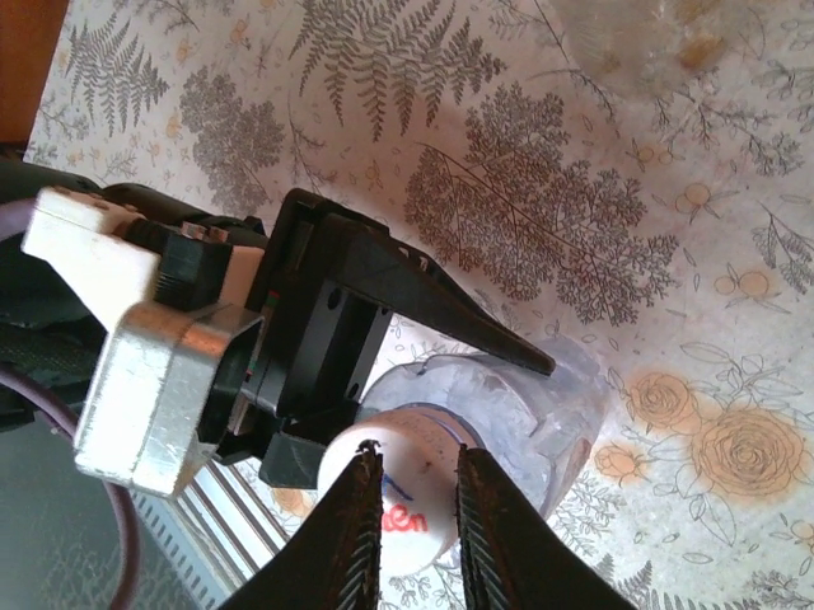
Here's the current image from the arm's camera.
Looking at the wrist camera feed, what's the up/down separation between the white cap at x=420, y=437 and the gripper's pointing line, in meters?
=> Up by 0.004 metres
Along the direction of approach, how far does the white cap lie ahead of the tips, in meters?
=> 0.006 metres
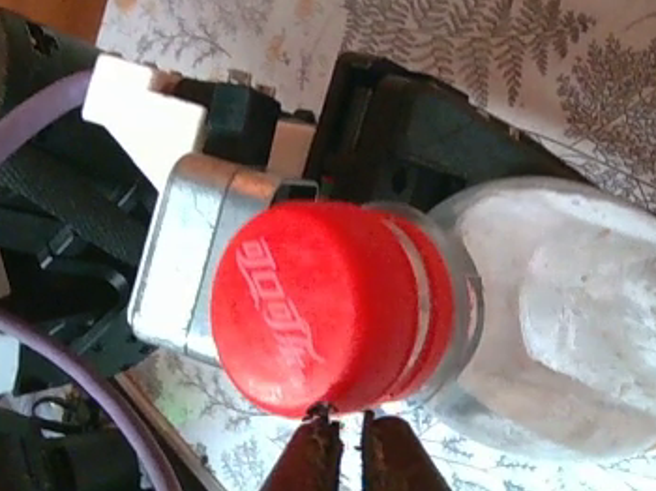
Looking at the wrist camera feed, what's the up/down separation between the red cap and the gripper's pointing line, in meters?
=> Up by 0.021 metres
Along the direction of approach, how far does the red cap lie ahead of the tips, in meters?
=> 0.006 metres
